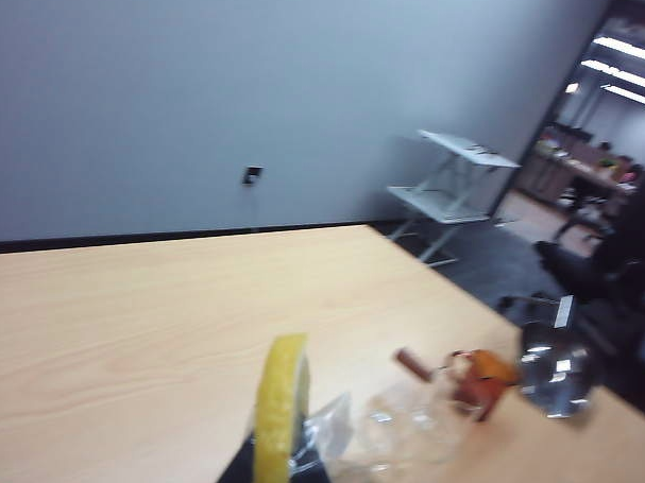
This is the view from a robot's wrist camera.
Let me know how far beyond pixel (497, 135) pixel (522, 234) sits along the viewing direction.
Close to 2.8 ft.
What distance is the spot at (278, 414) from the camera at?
That's 0.3 ft.
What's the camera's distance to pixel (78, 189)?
Approximately 5.7 ft.
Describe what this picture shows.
A tilted, slightly blurry view of a light wooden table in an office, with a yellow curved object in front, clear and orange-brown items and a shiny metallic object to the right, and a folding white stand by a grey wall.
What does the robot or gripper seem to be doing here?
Moving over objects on a table
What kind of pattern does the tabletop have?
Light wood grain
